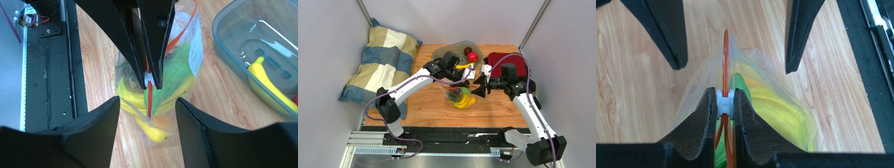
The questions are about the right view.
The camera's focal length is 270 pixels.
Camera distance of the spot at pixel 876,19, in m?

Somewhere near 0.379 m.

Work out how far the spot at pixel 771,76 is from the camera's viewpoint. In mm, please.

Roughly 366 mm from the viewpoint.

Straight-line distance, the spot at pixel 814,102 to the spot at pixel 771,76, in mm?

It comes to 68 mm.

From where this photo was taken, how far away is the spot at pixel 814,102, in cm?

It's roughly 37.2 cm from the lens.

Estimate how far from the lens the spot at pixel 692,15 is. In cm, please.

Looks like 39.5 cm.

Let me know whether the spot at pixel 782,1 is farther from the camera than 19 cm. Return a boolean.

True

